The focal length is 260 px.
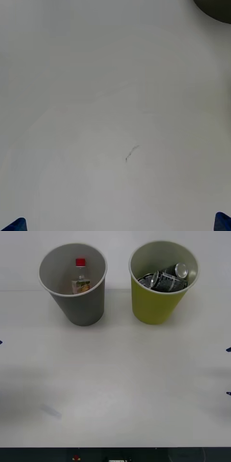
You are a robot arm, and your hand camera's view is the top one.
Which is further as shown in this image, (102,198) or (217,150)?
(217,150)

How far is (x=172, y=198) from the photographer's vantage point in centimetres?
33.3

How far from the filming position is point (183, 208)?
1.075ft

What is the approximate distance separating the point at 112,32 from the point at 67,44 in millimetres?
83

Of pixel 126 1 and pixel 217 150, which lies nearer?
pixel 217 150

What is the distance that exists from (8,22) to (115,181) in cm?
32.8

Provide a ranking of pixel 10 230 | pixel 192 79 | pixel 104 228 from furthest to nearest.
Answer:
pixel 192 79 > pixel 104 228 > pixel 10 230

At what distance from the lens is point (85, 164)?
1.134 ft

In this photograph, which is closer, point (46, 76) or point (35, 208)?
point (35, 208)

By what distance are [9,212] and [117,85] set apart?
0.800ft

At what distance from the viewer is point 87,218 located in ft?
1.01

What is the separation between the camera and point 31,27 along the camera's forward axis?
456 millimetres

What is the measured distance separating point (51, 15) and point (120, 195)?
339mm

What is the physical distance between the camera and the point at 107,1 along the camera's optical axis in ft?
1.65

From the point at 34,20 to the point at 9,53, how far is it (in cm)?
8.2

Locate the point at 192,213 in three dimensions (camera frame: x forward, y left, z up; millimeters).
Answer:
(326, -104, -132)

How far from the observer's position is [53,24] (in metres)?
0.46

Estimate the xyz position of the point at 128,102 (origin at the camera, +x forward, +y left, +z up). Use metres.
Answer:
(0.404, -0.020, 0.020)

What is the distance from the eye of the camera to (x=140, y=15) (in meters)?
0.50

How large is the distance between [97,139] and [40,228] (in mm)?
140

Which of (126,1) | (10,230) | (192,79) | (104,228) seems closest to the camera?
(10,230)

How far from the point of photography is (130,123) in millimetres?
385

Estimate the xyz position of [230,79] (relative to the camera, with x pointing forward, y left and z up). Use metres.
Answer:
(0.450, -0.201, 0.062)
